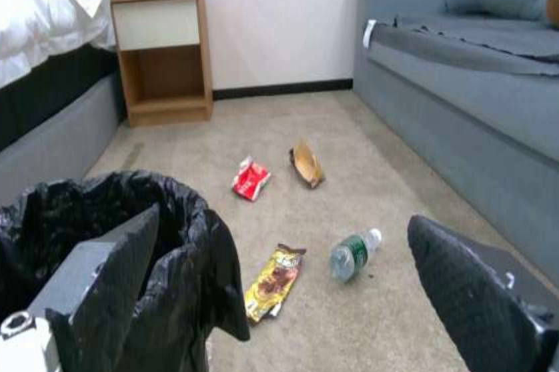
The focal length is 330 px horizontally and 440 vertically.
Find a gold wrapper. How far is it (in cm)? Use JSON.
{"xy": [273, 282], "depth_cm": 70.1}
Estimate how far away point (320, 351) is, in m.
0.58
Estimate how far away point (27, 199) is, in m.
0.39
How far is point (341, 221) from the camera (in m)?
0.88
